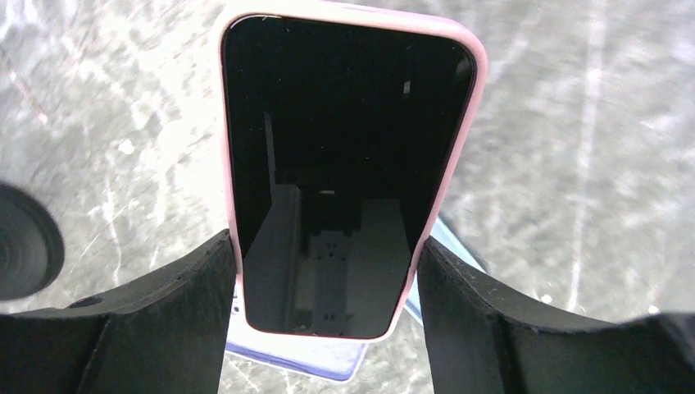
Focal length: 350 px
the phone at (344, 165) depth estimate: 120 millimetres
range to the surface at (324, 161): 119 millimetres
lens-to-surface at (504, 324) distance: 66 millimetres
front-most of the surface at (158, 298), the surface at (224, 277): The surface at (158, 298)
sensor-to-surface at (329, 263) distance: 144 millimetres
